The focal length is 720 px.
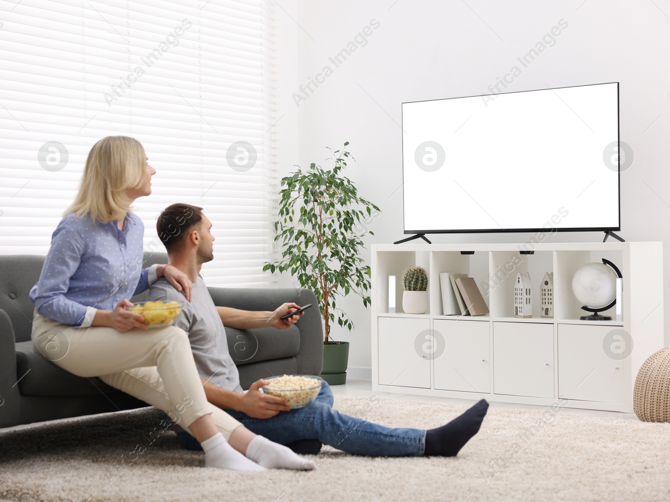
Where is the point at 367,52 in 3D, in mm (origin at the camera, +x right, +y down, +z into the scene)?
(212, -1293, 4679)

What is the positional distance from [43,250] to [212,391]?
171 centimetres

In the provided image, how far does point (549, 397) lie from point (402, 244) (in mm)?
1165

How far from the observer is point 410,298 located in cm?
394

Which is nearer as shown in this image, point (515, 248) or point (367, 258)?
point (515, 248)

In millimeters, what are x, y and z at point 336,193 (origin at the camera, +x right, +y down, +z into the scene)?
(9, -353, 4375)

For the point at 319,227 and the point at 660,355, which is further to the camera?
the point at 319,227

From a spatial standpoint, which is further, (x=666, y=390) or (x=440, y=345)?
(x=440, y=345)

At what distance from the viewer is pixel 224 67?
451 centimetres

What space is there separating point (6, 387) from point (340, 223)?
2572 millimetres

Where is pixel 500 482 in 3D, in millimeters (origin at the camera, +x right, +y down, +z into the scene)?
(446, 625, 1932)

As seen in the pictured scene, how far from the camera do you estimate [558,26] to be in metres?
3.99

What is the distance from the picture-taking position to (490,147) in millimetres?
3840

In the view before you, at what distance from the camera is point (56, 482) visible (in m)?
2.04

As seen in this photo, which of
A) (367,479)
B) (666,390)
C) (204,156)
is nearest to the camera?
(367,479)

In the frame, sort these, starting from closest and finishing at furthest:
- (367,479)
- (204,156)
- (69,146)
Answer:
(367,479)
(69,146)
(204,156)

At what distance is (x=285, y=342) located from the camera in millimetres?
2897

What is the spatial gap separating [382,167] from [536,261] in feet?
3.88

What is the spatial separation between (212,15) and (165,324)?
9.58 ft

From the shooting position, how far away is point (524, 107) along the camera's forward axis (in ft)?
12.3

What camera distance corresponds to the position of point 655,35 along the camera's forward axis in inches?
147

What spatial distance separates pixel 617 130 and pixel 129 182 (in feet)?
7.92

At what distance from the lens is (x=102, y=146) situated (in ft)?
7.51
